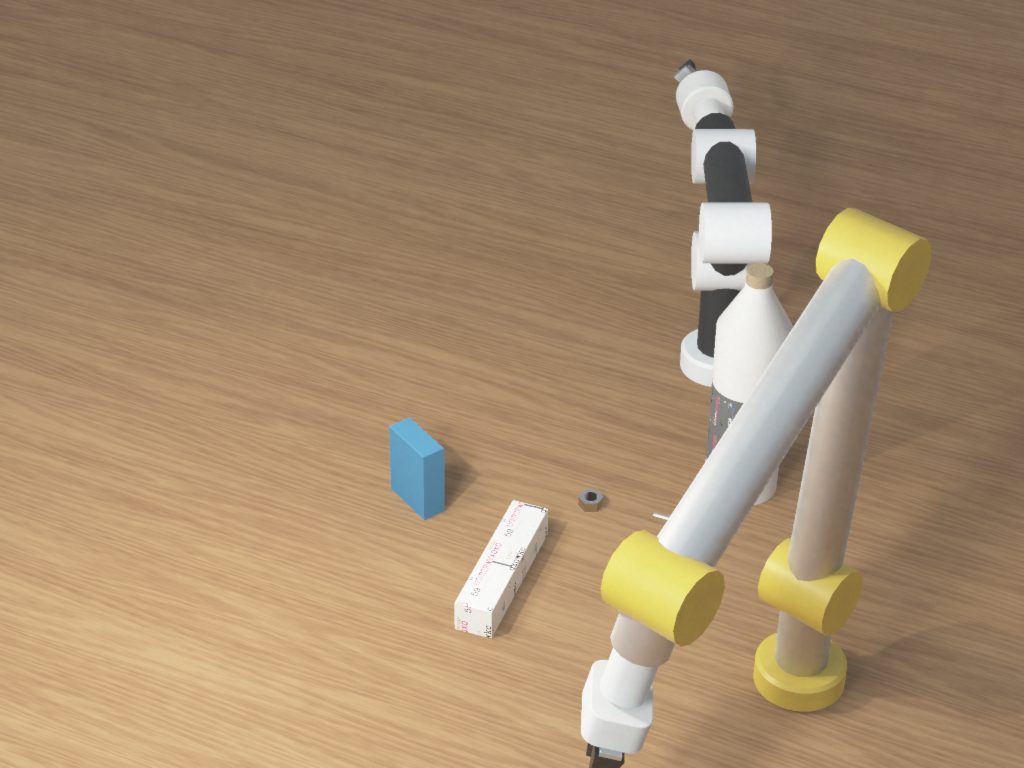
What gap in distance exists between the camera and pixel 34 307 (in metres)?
2.980

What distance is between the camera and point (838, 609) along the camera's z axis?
7.616 feet

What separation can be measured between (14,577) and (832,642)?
93.1cm

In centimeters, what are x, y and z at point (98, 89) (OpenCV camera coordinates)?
(-64.1, -45.7, 345.0)

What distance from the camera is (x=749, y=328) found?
2.523m

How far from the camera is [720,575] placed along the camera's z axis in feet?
6.463

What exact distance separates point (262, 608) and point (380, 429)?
349 mm

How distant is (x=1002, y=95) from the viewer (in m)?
3.464

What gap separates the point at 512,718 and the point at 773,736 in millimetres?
278

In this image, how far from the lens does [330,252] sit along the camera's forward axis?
3.093 m

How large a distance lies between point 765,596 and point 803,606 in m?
0.050

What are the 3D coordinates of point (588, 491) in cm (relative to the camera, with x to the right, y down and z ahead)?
(9.2, 12.9, 266.3)

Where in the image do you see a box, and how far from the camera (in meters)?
(501, 569), 2.509 meters

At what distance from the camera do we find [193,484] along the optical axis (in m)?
2.687

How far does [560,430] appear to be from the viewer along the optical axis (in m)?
2.779

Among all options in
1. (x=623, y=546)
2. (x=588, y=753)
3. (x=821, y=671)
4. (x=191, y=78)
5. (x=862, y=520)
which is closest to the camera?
(x=623, y=546)

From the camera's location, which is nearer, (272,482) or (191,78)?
(272,482)

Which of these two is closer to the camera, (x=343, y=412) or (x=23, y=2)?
(x=343, y=412)
